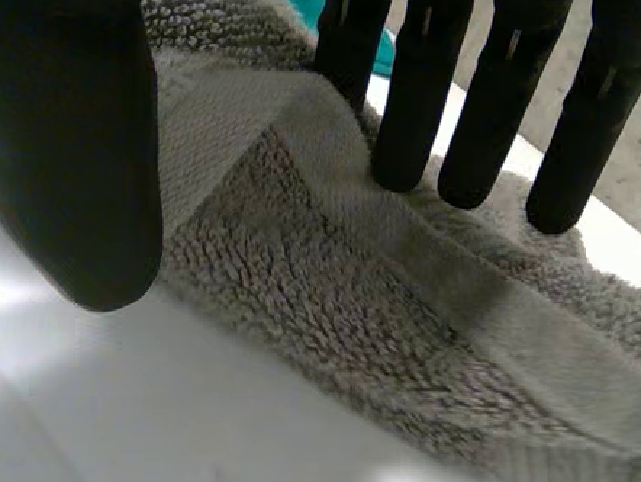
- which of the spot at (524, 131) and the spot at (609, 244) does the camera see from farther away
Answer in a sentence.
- Between the spot at (609, 244) and the spot at (524, 131), the one that lies farther from the camera is the spot at (524, 131).
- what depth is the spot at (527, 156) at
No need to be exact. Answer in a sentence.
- From the viewpoint of this photo, the spot at (527, 156) is 55 cm away.
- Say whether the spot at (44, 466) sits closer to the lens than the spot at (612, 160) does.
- Yes
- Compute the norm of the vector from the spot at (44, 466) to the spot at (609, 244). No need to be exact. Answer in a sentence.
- In the real scene, the spot at (44, 466) and the spot at (609, 244) are separated by 48 cm, point to point.
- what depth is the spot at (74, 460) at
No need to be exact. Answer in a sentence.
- Along the camera's viewing axis, the spot at (74, 460) is 13 cm out.
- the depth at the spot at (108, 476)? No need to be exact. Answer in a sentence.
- The camera sees the spot at (108, 476) at a depth of 13 cm.
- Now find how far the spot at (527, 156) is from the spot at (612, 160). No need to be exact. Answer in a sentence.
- As the crow flies, the spot at (612, 160) to the spot at (527, 156) is 8 cm.
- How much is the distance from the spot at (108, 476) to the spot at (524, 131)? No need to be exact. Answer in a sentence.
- The straight-line distance between the spot at (108, 476) and the spot at (524, 131) is 55 cm.
